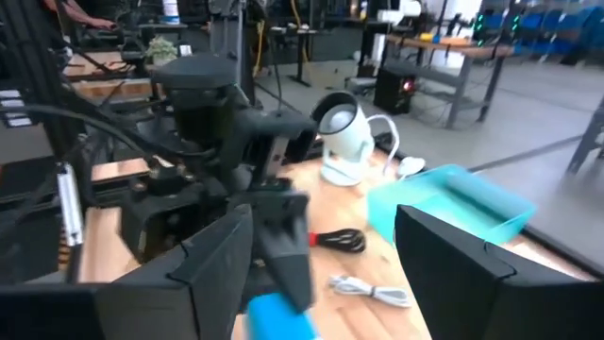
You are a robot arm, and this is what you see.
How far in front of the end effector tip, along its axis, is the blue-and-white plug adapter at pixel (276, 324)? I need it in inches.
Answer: 0.9 in
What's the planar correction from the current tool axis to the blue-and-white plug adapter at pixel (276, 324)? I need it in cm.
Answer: 2.3 cm left, then 7.4 cm down
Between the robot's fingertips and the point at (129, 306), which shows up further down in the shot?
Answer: the point at (129, 306)
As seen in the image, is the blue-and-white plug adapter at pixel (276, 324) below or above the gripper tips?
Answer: below
